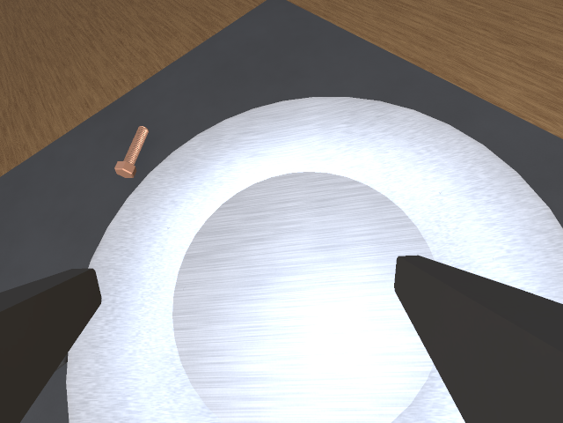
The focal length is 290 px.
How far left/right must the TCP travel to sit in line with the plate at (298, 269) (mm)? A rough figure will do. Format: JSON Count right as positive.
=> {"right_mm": 23}
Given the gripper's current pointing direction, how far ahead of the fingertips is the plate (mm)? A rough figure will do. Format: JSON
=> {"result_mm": 50}
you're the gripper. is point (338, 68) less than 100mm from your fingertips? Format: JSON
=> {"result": false}
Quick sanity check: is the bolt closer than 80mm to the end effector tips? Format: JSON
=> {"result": false}
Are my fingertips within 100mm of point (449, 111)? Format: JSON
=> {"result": false}
